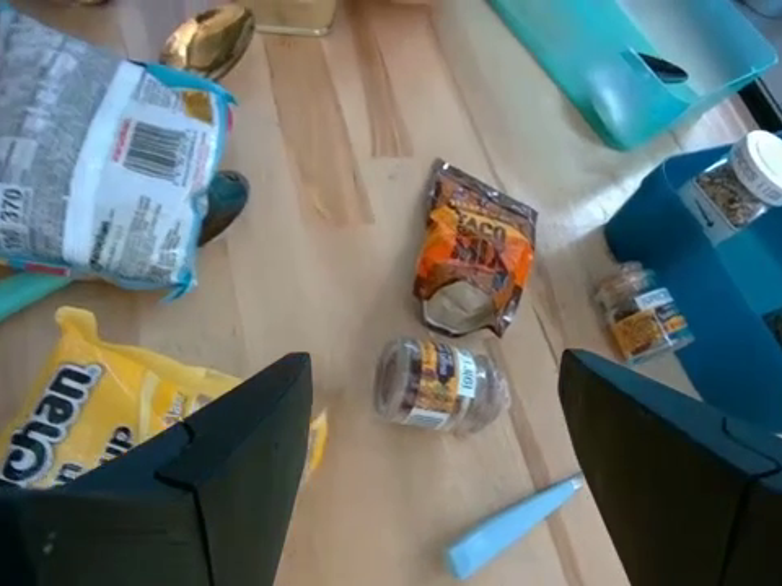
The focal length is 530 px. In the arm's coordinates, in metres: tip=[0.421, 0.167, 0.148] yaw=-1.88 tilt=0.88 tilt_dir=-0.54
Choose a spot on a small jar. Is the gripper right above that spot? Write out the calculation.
Small jar: pixel (442, 388)
Spot straight below the gripper: (327, 483)
Offset right in the image: about 0.044 m
Offset up in the image: about 0.038 m
Image right, in the arm's axes = (cos(yaw), sin(yaw)) = (cos(-1.88), sin(-1.88)) = (-0.304, -0.953)
Image up, in the arm's axes = (-sin(yaw), cos(yaw)) = (0.953, -0.304)
Move = offset right * image right + offset up * image up = 0.044 * (-0.304, -0.953) + 0.038 * (0.953, -0.304) = (0.023, -0.053) m
New position = tip + move = (0.421, 0.167) + (0.023, -0.053) = (0.444, 0.114) m
Length of the move = sqrt(0.023^2 + (-0.053)^2) = 0.058 m
Lined up (within 0.02 m)? 0.058 >= 0.02, so no
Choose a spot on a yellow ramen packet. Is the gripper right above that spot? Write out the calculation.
Yellow ramen packet: pixel (113, 391)
Spot straight below the gripper: (327, 483)
Offset right in the image: about -0.086 m
Offset up in the image: about 0.021 m
Image right, in the arm's axes = (cos(yaw), sin(yaw)) = (cos(-1.88), sin(-1.88)) = (-0.304, -0.953)
Image up, in the arm's axes = (-sin(yaw), cos(yaw)) = (0.953, -0.304)
Move = offset right * image right + offset up * image up = -0.086 * (-0.304, -0.953) + 0.021 * (0.953, -0.304) = (0.046, 0.076) m
New position = tip + move = (0.421, 0.167) + (0.046, 0.076) = (0.467, 0.243) m
Length of the move = sqrt(0.046^2 + 0.076^2) = 0.089 m
Lined up (within 0.02 m)? 0.089 >= 0.02, so no
